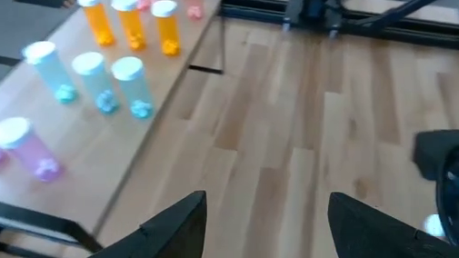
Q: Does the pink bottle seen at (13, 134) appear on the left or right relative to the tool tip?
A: left
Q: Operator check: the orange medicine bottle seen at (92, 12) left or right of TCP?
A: left
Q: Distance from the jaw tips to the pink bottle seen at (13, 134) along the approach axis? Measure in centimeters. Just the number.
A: 11.6
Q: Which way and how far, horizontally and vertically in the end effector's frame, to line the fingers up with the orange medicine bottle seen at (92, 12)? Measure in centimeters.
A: 19.4 left, 9.7 up
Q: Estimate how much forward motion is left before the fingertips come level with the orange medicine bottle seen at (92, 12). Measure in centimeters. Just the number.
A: 28.6
